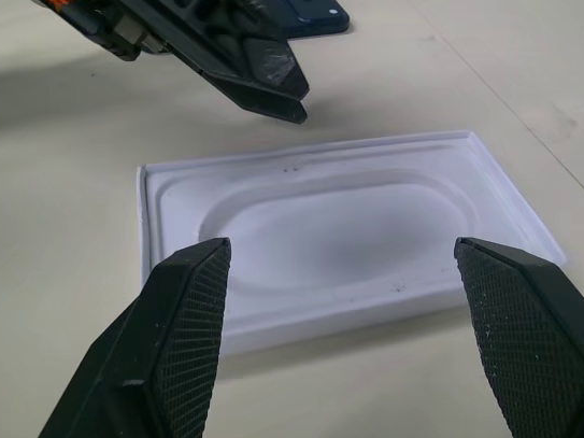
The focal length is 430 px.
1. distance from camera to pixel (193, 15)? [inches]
Around 5.7 inches
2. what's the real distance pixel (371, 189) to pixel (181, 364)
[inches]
Around 6.9 inches
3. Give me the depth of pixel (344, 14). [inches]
Around 13.4 inches
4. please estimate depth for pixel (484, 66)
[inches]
Around 13.2 inches
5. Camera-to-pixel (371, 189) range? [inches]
Around 8.9 inches
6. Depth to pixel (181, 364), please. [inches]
Around 2.6 inches
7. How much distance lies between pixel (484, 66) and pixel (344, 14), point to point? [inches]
Around 4.7 inches
